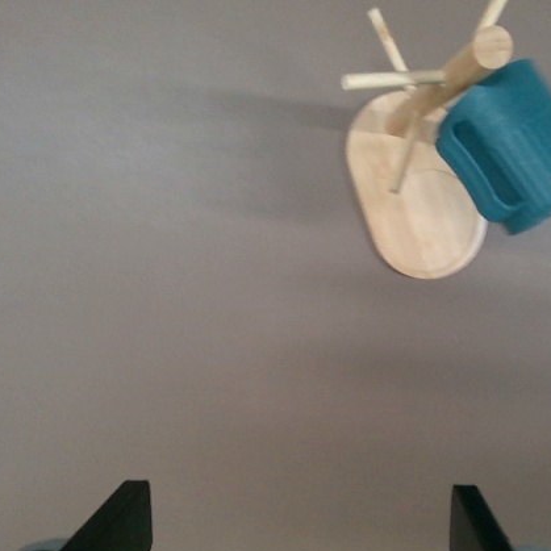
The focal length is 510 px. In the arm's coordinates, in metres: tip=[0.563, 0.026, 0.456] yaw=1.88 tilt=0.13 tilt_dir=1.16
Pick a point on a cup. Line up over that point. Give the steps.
Cup: pixel (517, 145)
Spot straight below the gripper: (288, 307)
Error right in the picture ≈ 0.153 m
Error up in the picture ≈ 0.144 m
Picture right, in the arm's axes = (cos(yaw), sin(yaw)) = (cos(1.88), sin(1.88)) = (-0.304, 0.953)
Picture up, in the arm's axes = (-sin(yaw), cos(yaw)) = (-0.953, -0.304)
Move = error right × picture right + error up × picture up = 0.153 × (-0.304, 0.953) + 0.144 × (-0.953, -0.304) = (-0.184, 0.102) m
Goal = tip + move = (0.563, 0.026) + (-0.184, 0.102) = (0.379, 0.128) m
Distance to move = √((-0.184)² + 0.102²) = 0.210 m
Lined up before the move (within 0.02 m)? 0.210 ≥ 0.02, so no
